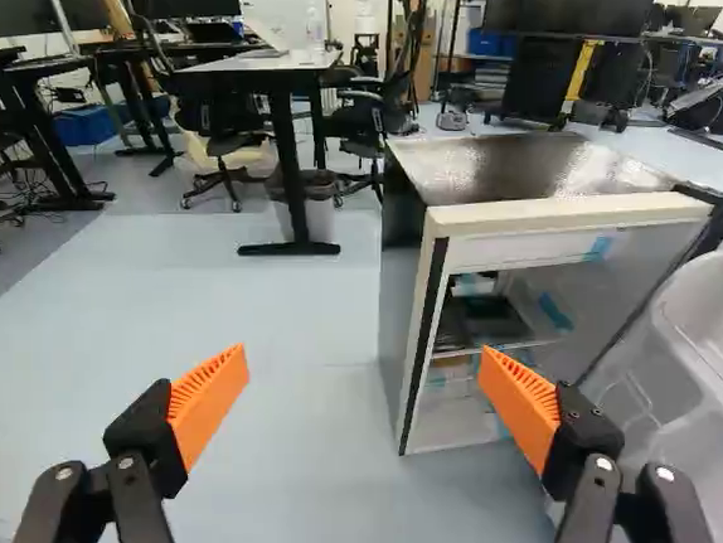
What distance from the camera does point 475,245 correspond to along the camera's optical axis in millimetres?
454

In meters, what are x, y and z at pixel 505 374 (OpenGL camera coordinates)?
(0.074, -0.053, -0.150)

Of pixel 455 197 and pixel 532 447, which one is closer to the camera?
pixel 532 447

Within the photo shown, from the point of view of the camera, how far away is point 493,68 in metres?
4.154

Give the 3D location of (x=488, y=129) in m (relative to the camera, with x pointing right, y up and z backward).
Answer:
(1.537, 1.719, -3.694)

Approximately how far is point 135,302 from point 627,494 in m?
1.759

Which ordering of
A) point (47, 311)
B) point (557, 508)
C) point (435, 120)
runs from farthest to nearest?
1. point (435, 120)
2. point (47, 311)
3. point (557, 508)

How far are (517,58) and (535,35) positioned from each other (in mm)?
290

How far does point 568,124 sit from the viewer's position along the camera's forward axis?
12.060ft

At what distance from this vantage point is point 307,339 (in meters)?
1.221

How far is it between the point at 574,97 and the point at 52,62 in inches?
194.19

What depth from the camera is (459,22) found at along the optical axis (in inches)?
153.08

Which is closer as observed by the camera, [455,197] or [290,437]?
[455,197]

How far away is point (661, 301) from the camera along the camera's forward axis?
458 millimetres

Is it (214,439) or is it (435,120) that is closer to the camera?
(214,439)

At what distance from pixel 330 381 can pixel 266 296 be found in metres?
0.564

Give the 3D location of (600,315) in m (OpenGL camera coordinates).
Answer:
(0.514, -0.096, -0.631)

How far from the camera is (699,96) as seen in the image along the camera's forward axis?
3.490 metres

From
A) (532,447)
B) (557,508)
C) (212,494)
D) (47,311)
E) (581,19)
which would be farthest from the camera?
(581,19)

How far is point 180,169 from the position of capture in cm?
281.4

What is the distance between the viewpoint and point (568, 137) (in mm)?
675

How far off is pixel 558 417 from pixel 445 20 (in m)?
5.251

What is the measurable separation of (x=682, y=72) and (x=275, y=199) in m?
6.070
